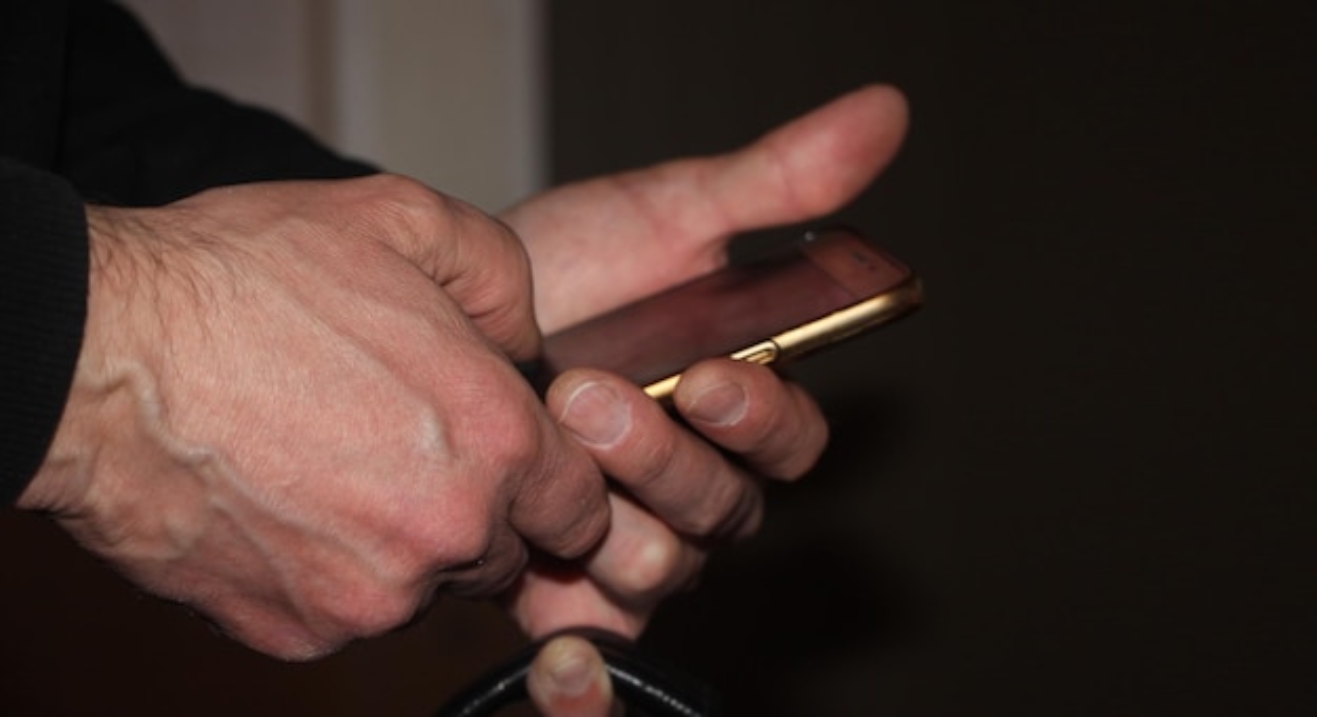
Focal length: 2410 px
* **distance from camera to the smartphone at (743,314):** 23.6 inches
